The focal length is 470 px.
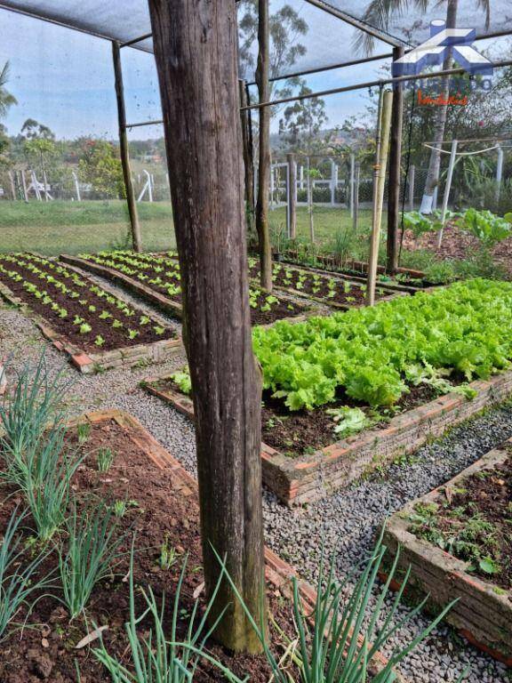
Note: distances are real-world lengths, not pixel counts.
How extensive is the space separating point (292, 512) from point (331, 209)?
10837 millimetres

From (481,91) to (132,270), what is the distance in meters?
11.0

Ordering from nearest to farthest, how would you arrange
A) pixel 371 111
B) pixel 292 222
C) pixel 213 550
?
1. pixel 213 550
2. pixel 292 222
3. pixel 371 111

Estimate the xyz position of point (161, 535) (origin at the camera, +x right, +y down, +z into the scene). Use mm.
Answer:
(-403, 826, 2010)

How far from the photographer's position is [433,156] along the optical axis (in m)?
13.2

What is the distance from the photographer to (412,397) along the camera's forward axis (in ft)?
11.4

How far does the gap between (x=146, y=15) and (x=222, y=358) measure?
7713 mm

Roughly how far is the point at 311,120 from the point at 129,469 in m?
15.2

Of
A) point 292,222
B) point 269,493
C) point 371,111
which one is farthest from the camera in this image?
point 371,111

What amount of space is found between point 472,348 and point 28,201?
28.5 ft

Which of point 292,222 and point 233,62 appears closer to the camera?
point 233,62

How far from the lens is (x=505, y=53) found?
12.5 m

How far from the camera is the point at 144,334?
4.95 m

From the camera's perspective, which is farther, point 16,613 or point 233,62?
point 16,613

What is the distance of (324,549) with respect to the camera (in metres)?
2.32

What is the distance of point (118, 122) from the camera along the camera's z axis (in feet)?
29.6

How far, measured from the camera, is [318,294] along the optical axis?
6.39m

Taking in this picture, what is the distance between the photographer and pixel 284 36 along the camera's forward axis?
27.2ft

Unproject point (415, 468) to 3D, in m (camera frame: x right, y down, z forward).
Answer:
(1.00, 0.79, 2.95)

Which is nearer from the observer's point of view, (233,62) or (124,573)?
(233,62)

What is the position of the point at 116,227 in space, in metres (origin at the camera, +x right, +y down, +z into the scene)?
(-2.93, -2.41, 9.95)

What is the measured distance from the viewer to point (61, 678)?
54.5 inches

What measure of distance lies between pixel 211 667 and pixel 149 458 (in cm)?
139
